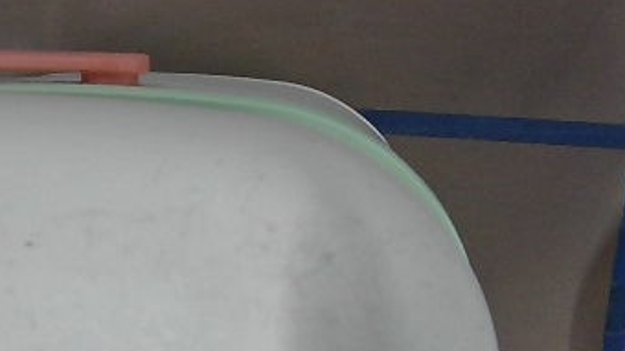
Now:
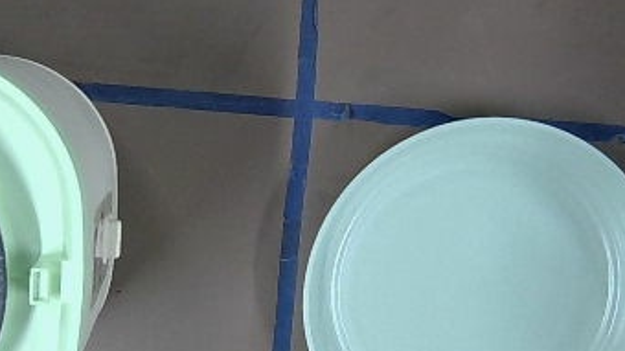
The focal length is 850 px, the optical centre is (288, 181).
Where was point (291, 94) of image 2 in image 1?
out of view
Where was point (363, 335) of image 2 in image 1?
out of view
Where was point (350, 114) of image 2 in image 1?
out of view
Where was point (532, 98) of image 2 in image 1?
out of view
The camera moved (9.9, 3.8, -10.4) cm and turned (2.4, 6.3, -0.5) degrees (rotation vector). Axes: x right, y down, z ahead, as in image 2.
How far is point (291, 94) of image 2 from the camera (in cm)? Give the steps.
Same point in image 1: out of view, so can't triangulate
Depth ≈ 46.5 cm
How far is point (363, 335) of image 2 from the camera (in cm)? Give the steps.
Same point in image 1: out of view, so can't triangulate
Depth ≈ 47.5 cm
